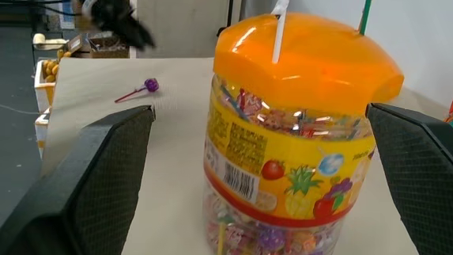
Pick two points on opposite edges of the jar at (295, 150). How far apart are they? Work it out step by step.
Physical span ≈ 13.0 cm
Edge pixels: (208, 116), (364, 177)
Span in the image = sqrt((364 - 208)^2 + (177 - 116)^2) = 168 px
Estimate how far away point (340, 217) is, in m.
0.248
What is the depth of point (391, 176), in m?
0.088
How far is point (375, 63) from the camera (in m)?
0.207
